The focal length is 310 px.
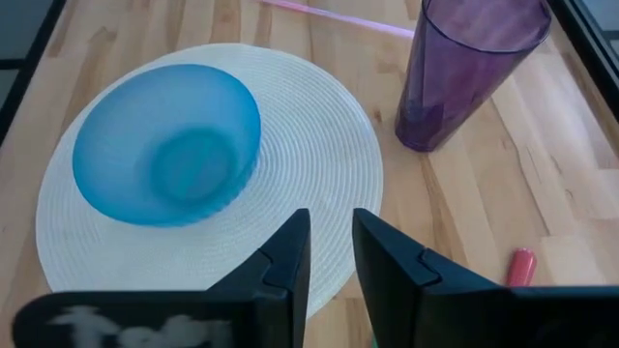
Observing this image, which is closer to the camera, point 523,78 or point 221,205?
point 221,205

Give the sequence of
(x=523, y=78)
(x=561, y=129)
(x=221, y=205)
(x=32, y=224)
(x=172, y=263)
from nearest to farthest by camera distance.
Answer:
(x=221, y=205) < (x=172, y=263) < (x=32, y=224) < (x=561, y=129) < (x=523, y=78)

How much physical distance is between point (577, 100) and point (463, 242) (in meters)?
0.25

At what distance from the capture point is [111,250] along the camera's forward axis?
308 millimetres

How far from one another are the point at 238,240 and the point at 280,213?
0.05 meters

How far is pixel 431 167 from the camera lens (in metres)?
0.34

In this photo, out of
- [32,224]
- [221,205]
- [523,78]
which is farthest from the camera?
[523,78]

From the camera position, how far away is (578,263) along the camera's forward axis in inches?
11.62

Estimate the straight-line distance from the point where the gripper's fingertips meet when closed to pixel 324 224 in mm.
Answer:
210

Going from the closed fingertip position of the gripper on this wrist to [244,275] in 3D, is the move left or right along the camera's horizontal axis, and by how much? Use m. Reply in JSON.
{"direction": "left", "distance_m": 0.023}

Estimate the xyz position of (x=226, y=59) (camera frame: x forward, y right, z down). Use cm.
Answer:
(41.8, -10.8, -15.1)

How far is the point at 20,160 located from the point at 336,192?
0.36m

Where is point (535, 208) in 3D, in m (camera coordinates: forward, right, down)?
(0.320, 0.233, 0.037)

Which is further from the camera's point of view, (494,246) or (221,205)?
(494,246)

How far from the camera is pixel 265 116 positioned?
0.38m

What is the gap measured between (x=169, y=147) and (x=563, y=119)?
0.46 metres

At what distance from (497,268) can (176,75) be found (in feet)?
1.22

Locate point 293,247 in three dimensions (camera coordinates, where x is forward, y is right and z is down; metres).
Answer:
(0.076, -0.004, 0.018)

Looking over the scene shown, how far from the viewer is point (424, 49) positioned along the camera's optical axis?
0.792 feet

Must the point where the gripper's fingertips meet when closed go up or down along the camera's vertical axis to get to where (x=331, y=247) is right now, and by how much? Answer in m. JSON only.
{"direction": "down", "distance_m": 0.054}

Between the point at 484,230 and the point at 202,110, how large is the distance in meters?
0.32

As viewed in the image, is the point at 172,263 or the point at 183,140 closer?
the point at 172,263

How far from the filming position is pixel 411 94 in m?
0.29

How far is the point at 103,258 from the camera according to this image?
1.001 ft

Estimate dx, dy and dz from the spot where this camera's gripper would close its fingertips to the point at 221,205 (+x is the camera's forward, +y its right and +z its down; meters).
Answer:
(0.172, -0.088, 0.011)

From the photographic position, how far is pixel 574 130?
0.36m

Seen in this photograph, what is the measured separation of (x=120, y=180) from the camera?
0.31 m
